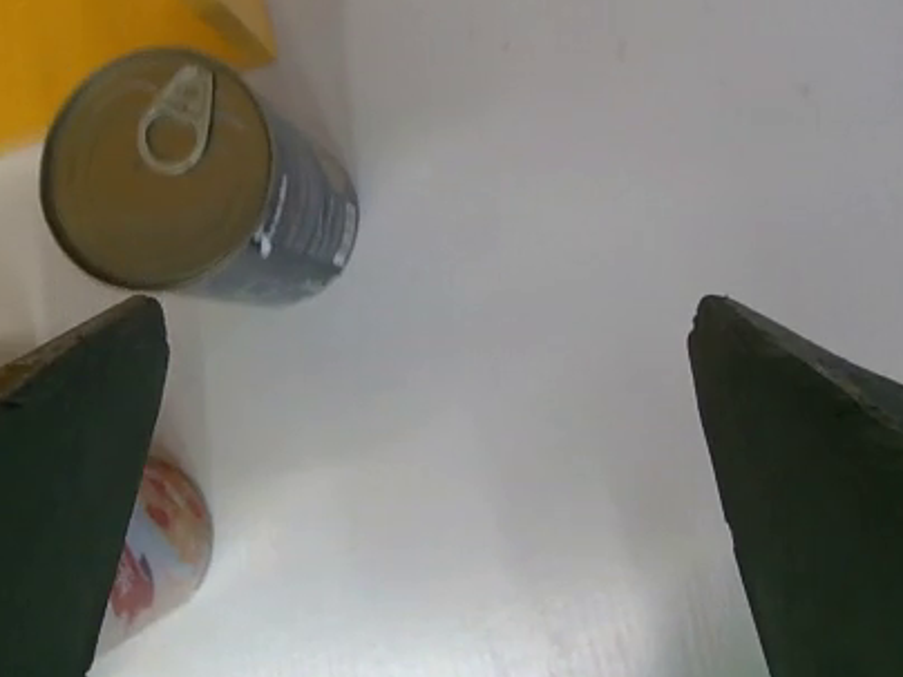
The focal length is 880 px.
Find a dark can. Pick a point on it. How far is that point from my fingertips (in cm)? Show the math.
Where the fingertips would meet: at (425, 313), depth ≈ 14.9 cm
Dark can: at (177, 182), depth ≈ 25.8 cm
Forward = object depth − fingertip depth = 25.8 − 14.9 = 10.9 cm
Right of the fingertips ≈ -7.4 cm
Down from the fingertips ≈ -2.6 cm
Straight-line distance = √(forward² + right² + down²) = √(10.9² + (-7.4)² + (-2.6)²) = 13.4 cm
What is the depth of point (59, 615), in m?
0.11
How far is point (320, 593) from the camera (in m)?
0.34
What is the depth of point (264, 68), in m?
0.37
